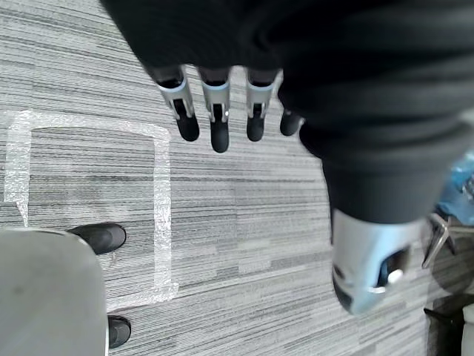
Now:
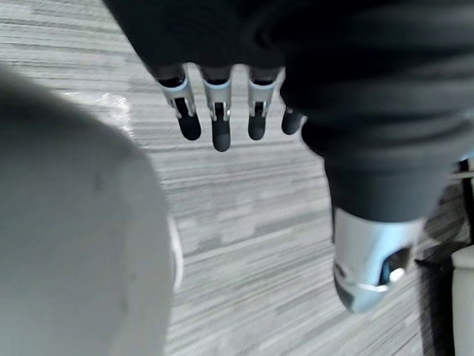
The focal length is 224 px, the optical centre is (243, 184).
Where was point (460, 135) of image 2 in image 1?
on the gripper
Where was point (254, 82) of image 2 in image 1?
on the gripper
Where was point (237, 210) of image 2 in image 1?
[256, 242]
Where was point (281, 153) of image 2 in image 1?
[301, 190]
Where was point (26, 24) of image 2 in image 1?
[93, 59]
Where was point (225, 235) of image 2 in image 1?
[242, 266]
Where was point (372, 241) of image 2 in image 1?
on the gripper
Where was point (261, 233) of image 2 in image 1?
[276, 267]
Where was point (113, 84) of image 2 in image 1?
[161, 117]
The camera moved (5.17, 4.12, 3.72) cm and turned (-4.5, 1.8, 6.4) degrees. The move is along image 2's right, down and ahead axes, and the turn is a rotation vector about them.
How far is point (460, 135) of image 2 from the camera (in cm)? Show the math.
Same point in image 1: it moves with the camera, so can't triangulate
Depth by eye ≈ 4.6 cm
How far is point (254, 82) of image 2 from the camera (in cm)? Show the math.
Same point in image 1: it moves with the camera, so can't triangulate
Depth by eye ≈ 12.2 cm
